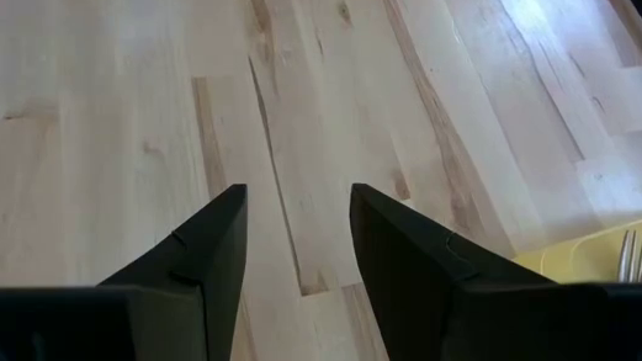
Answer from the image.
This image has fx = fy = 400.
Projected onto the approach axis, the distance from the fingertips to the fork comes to 4.9 inches.
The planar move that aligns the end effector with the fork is 9.2 inches to the right and 4.6 inches down.
